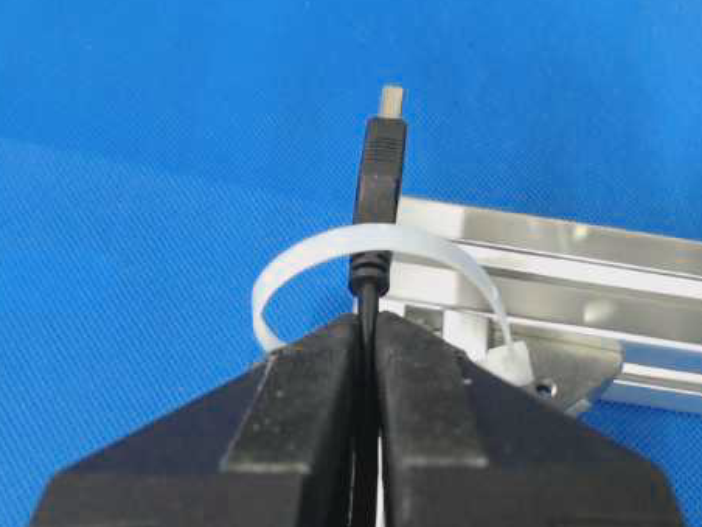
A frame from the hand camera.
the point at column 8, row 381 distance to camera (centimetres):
22
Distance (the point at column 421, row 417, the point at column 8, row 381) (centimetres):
14
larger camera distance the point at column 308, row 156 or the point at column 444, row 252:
point at column 308, row 156
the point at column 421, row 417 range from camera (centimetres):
11
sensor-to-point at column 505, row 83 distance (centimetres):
28
